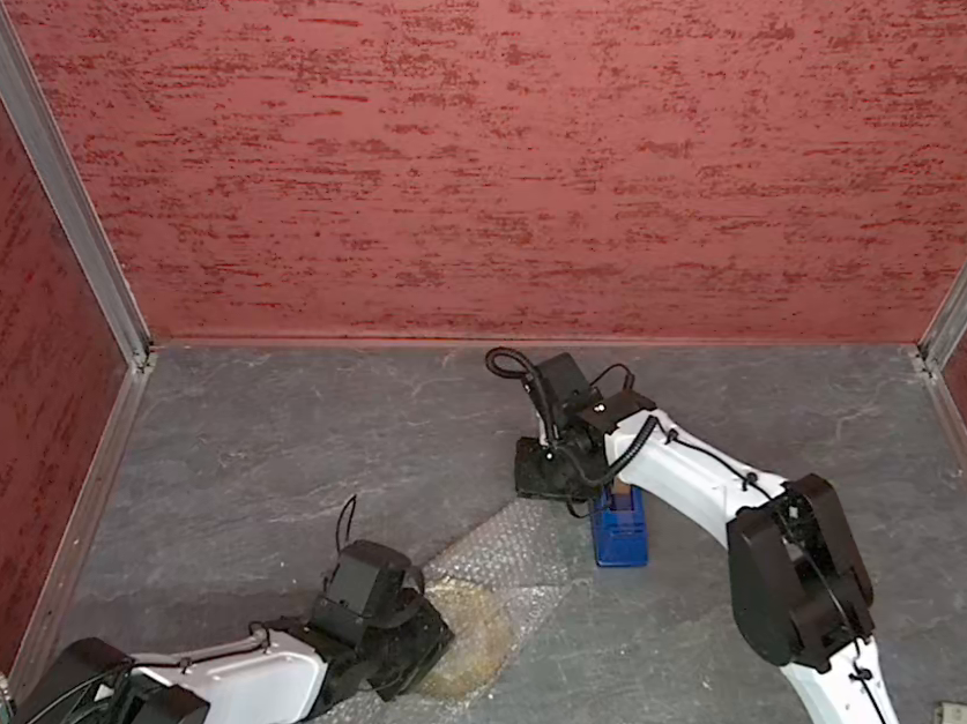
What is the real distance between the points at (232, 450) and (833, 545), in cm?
77.5
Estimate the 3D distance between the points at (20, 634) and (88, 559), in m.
0.112
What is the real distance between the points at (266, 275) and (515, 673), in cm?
64.6
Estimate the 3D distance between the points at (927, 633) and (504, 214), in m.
0.714
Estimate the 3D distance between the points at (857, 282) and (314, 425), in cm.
78.4
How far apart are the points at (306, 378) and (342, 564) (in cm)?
51.8
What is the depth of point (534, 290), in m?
1.186
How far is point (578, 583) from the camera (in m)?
0.986
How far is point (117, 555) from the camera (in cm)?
102.0
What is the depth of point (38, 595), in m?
1.027
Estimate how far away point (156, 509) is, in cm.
105.2
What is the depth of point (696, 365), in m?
1.214
